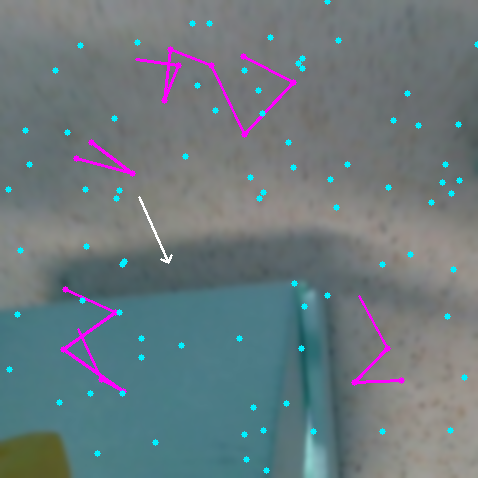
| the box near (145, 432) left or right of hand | left |
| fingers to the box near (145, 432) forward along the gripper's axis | 4.6 cm |
